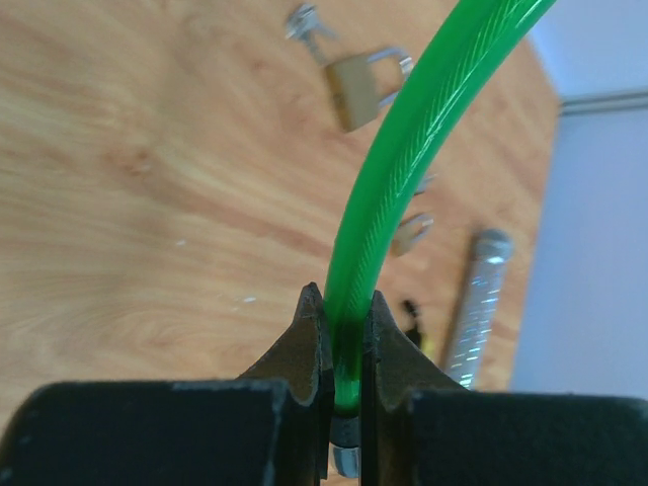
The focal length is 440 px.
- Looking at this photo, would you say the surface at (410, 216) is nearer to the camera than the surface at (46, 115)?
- No.
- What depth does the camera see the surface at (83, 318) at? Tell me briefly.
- Looks like 25.2 cm.
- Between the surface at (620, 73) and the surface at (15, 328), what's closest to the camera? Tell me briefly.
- The surface at (15, 328).
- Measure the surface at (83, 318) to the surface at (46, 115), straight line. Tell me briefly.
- Approximately 10.9 cm.
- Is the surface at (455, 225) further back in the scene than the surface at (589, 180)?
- No.
